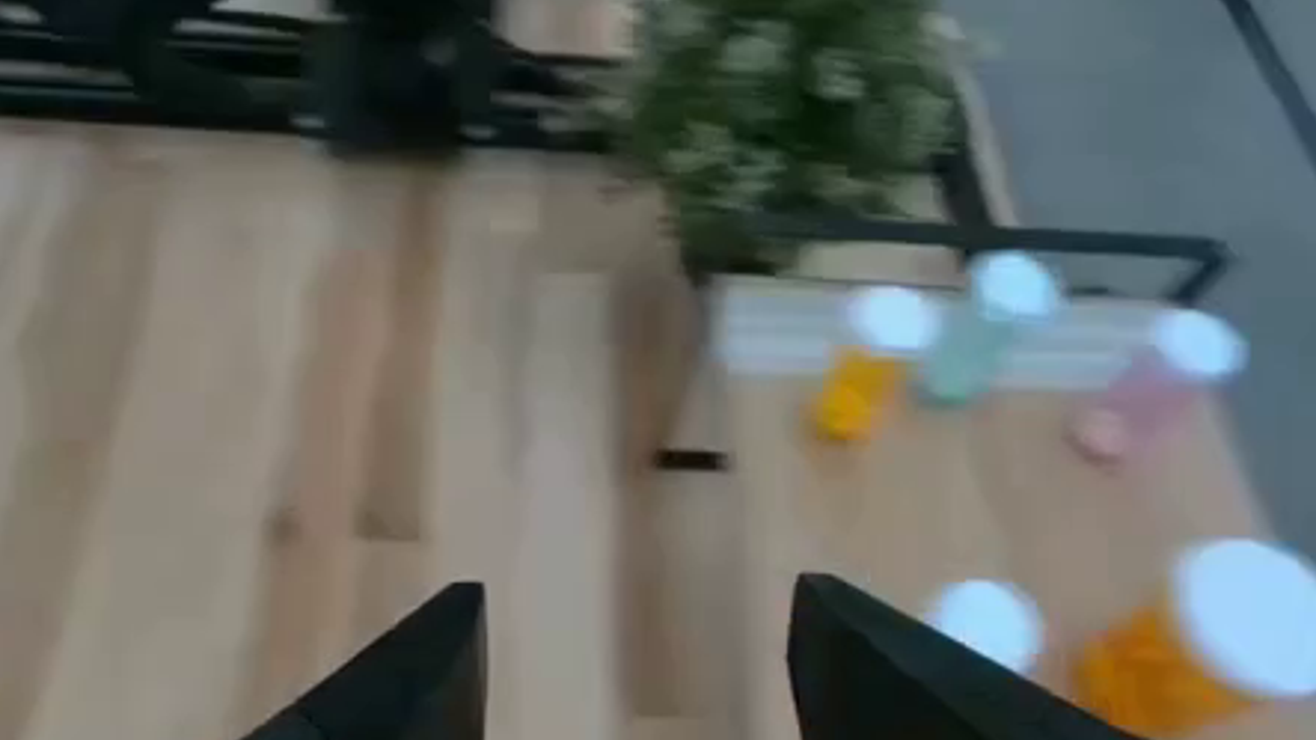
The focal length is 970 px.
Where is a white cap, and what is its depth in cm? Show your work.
Position in the image: (1266, 619)
Endpoints: (1266, 545), (1266, 696)
Apparent size = 696 - 545 = 151 px
Real size ≈ 4.2 cm
Distance from the camera = focal length × real size / apparent size = 970 × 4.2 / 151 = 27.0 cm
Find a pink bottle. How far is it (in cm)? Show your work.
Position in the image: (1186, 358)
Endpoints: (1077, 444), (1221, 324)
Apparent size = √((1221 - 1077)² + (444 - 324)²) = 187 px
Real size ≈ 6.3 cm
Distance from the camera = focal length × real size / apparent size = 970 × 6.3 / 187 = 32.7 cm
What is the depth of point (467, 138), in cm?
62.8
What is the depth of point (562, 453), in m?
0.518
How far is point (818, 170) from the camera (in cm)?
42.6
